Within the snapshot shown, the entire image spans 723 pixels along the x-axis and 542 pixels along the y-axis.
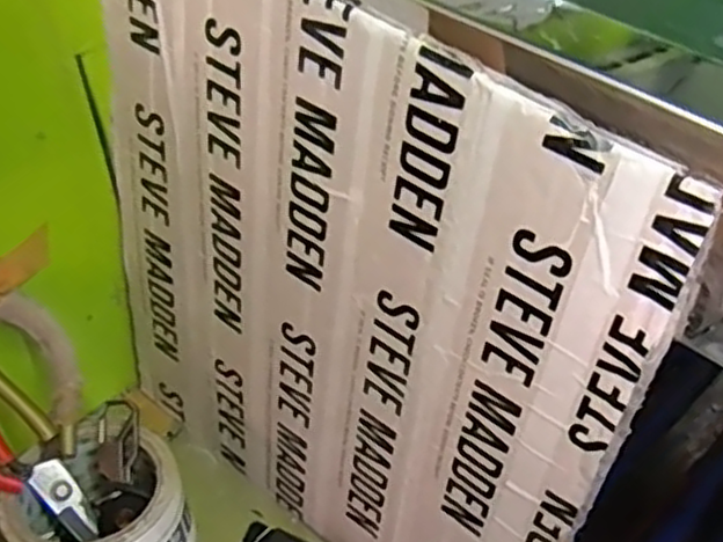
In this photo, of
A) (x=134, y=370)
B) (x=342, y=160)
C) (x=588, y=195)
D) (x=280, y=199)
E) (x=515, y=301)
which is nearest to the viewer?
(x=588, y=195)

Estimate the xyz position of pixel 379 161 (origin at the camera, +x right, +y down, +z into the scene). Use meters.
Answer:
(0.009, -0.046, 0.339)

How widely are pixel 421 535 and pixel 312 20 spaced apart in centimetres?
26.9

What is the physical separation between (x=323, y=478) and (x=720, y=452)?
13.76 inches

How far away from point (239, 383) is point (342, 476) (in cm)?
9.4

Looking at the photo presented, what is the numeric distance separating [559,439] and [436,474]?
87 millimetres

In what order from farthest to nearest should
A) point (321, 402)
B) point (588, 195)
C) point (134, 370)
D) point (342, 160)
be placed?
point (134, 370) > point (321, 402) > point (342, 160) > point (588, 195)

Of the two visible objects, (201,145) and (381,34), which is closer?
(381,34)

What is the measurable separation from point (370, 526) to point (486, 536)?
0.097 meters

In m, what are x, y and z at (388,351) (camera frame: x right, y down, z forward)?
(0.014, 0.040, 0.383)

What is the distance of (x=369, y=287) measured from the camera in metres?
0.375

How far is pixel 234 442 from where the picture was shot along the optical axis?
21.18 inches

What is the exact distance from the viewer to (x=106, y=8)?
1.441 feet

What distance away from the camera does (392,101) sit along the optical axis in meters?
0.323

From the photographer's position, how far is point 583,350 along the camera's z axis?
11.68 inches

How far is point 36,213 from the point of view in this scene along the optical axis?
18.88 inches

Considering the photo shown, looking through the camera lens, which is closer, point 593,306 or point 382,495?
point 593,306

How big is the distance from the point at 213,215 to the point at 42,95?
0.358 feet

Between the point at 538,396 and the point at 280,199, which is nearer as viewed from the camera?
the point at 538,396

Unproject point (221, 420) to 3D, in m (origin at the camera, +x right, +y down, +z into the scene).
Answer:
(-0.094, 0.103, 0.535)

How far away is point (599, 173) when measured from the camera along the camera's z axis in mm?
267

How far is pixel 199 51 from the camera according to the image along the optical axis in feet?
1.317

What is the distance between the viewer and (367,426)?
0.418 metres
